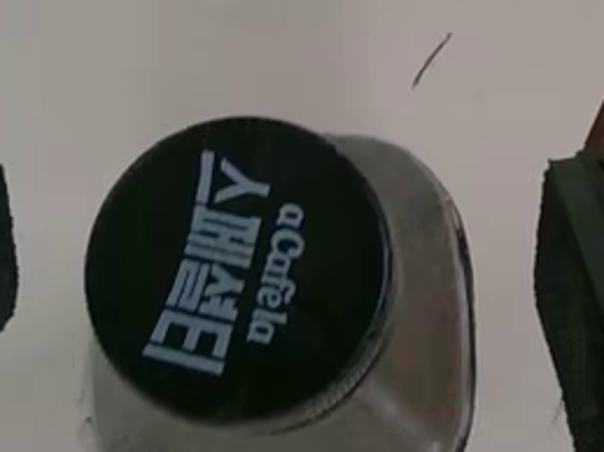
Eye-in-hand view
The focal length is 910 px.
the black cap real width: 1.5 inches
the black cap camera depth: 4.5 inches
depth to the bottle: 4.2 inches
